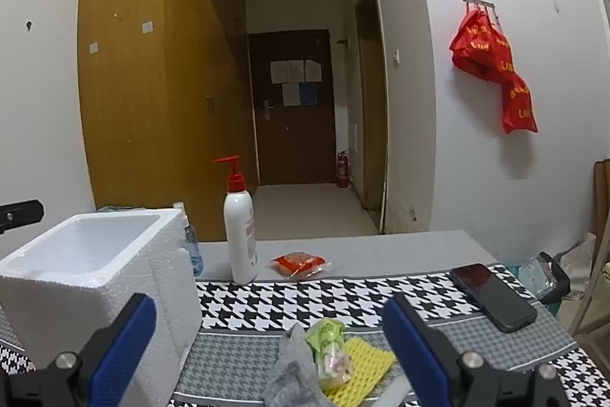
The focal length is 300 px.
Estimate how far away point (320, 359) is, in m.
0.267
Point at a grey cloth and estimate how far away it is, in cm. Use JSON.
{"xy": [293, 392], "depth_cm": 23.9}
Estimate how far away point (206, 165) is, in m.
2.031
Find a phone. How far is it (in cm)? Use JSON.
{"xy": [502, 305], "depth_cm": 31.9}
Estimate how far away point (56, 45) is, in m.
1.148
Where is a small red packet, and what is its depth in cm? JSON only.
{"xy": [296, 265], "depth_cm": 48.3}
